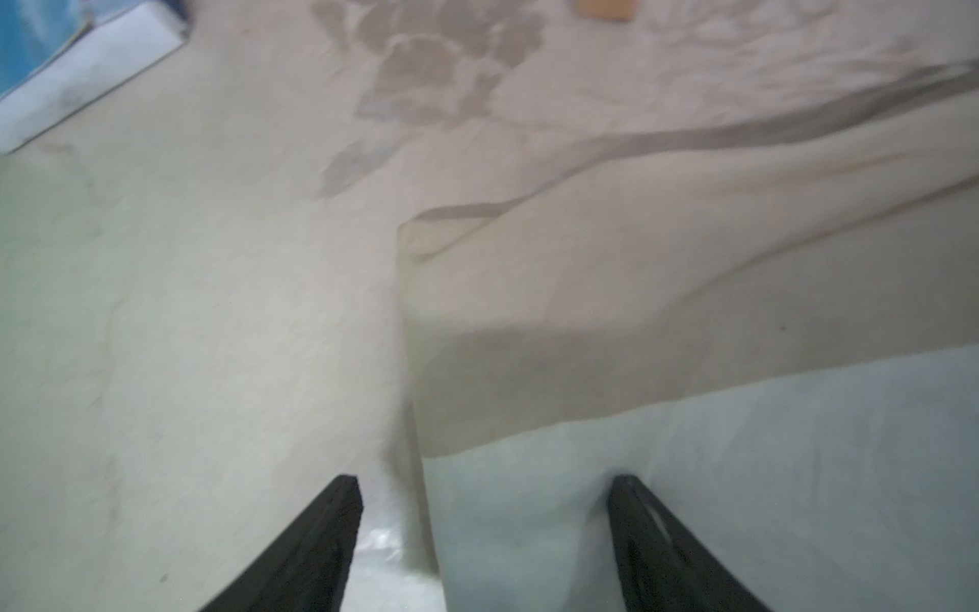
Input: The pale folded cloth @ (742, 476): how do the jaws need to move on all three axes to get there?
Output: 2.8 inches right / 0.2 inches up / 0.2 inches forward
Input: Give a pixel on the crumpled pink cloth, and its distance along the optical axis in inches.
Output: not in this picture
